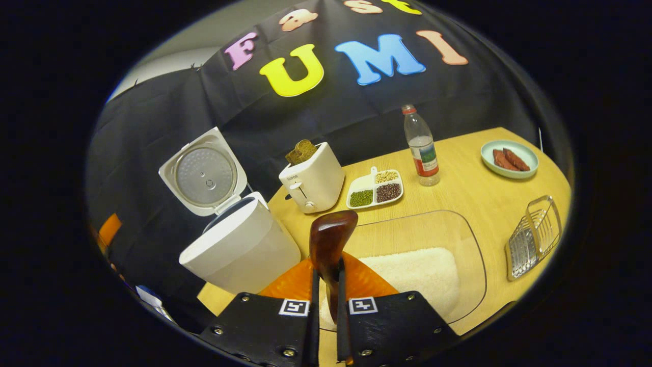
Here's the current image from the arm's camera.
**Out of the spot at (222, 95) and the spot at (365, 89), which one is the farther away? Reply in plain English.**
Of the spot at (222, 95) and the spot at (365, 89), the one farther from the camera is the spot at (222, 95).

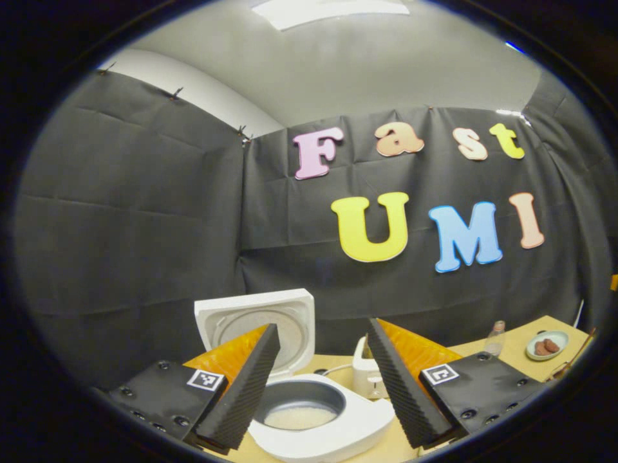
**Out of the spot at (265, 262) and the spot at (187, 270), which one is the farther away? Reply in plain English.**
Of the spot at (265, 262) and the spot at (187, 270), the one farther from the camera is the spot at (265, 262).

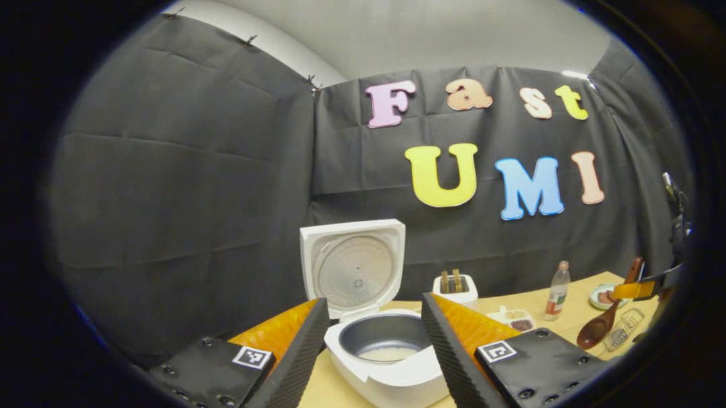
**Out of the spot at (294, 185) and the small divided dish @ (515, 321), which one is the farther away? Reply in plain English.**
Of the spot at (294, 185) and the small divided dish @ (515, 321), the one farther from the camera is the spot at (294, 185).

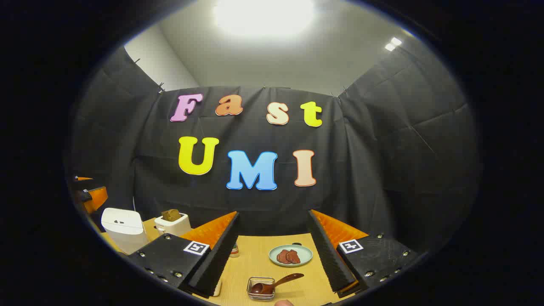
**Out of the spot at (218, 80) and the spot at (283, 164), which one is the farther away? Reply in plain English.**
Of the spot at (218, 80) and the spot at (283, 164), the one farther from the camera is the spot at (218, 80).

